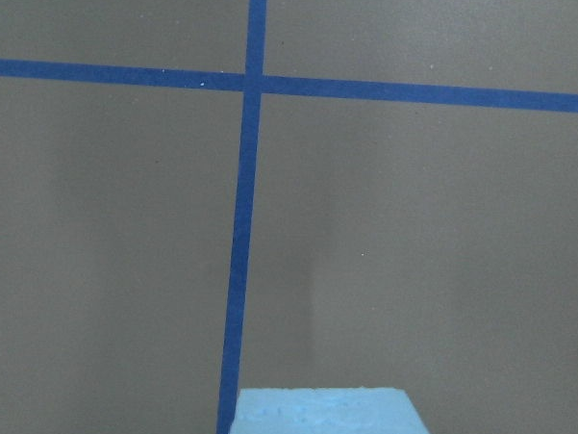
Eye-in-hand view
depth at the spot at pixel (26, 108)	25.2 centimeters.
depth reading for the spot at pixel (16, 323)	25.3 centimeters.
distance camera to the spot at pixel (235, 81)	24.8 centimeters.
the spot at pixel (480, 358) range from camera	24.6 centimeters.
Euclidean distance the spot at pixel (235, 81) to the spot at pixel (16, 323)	18.7 centimeters.
